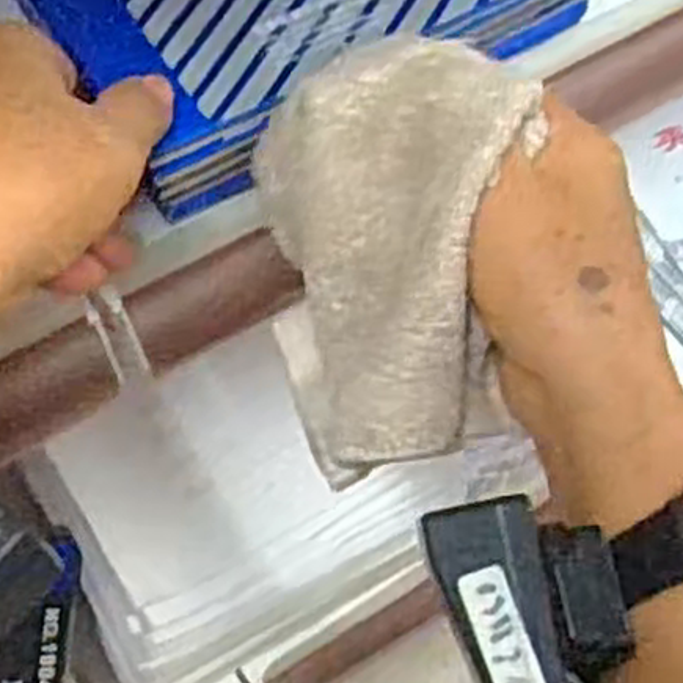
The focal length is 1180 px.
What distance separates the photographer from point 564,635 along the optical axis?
304 millimetres

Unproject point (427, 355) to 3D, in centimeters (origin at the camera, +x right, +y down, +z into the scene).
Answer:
(2.6, 0.4, 35.0)

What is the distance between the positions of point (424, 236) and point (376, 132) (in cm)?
4.1

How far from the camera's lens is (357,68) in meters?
0.376

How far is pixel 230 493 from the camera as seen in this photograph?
1.968 ft

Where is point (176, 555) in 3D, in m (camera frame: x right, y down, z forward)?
(-0.082, 0.106, 0.586)

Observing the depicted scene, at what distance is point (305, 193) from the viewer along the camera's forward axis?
37.4 cm

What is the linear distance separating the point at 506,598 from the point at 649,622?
0.041 metres

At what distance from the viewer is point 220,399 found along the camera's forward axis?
0.622 meters

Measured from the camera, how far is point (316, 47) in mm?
409

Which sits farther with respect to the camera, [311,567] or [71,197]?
[311,567]

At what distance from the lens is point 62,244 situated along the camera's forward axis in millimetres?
312

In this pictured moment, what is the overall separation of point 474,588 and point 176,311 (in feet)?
0.551

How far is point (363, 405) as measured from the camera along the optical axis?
362 mm

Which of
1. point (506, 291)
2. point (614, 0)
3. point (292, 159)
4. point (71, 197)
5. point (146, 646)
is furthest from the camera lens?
point (146, 646)

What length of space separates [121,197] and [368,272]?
0.083 m

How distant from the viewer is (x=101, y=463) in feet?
1.959

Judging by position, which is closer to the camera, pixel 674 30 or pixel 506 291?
pixel 506 291

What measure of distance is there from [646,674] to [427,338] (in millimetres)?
111

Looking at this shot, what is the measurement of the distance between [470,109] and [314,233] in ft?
0.211

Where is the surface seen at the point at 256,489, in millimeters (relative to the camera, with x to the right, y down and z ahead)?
(-43, 75, 599)

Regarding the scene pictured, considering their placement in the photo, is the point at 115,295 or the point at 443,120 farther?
the point at 115,295

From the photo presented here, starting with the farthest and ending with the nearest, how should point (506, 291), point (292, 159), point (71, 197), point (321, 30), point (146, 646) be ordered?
point (146, 646) → point (321, 30) → point (292, 159) → point (506, 291) → point (71, 197)
